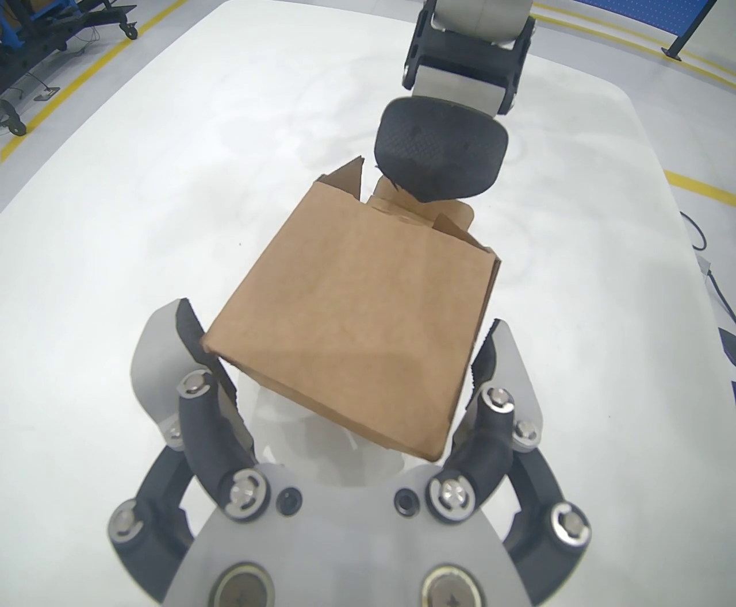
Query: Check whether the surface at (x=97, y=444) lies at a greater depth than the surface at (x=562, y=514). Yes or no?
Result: Yes.
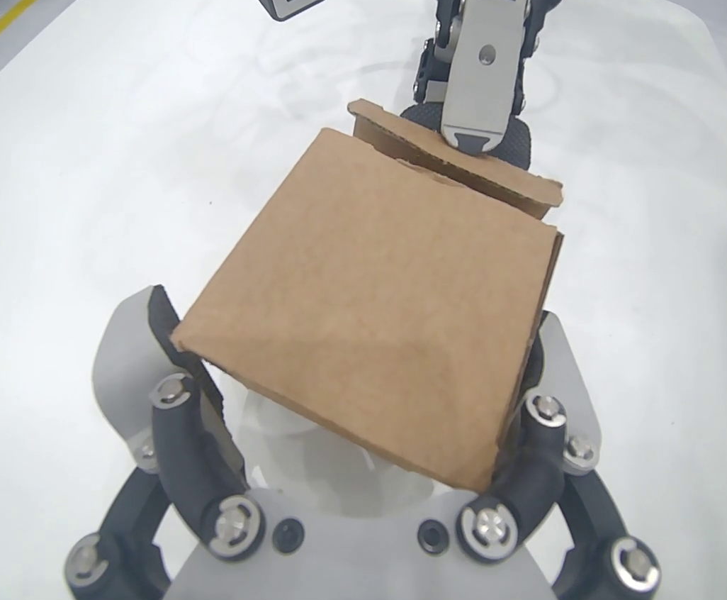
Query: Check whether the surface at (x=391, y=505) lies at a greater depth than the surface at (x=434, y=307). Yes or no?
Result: Yes.
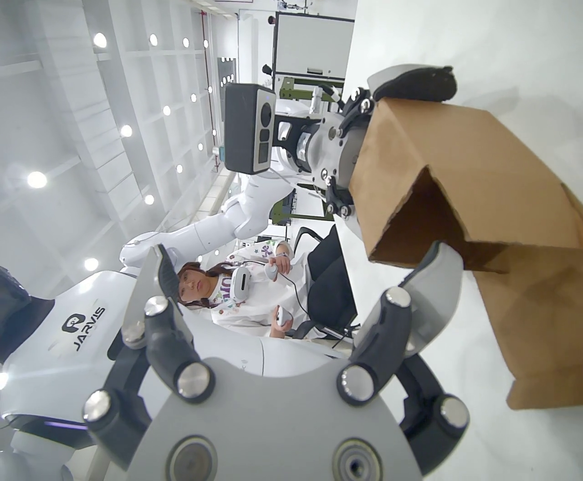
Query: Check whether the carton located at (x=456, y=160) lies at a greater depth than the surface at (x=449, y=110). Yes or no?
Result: No.
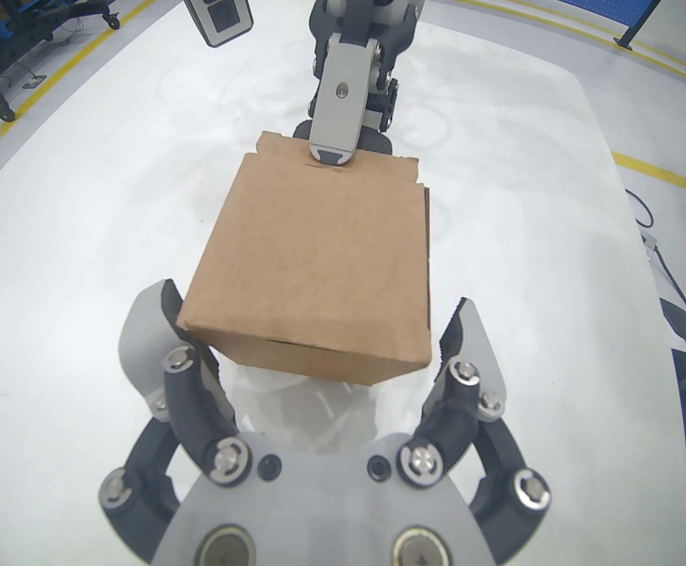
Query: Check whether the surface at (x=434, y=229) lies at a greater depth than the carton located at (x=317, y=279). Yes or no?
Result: Yes.
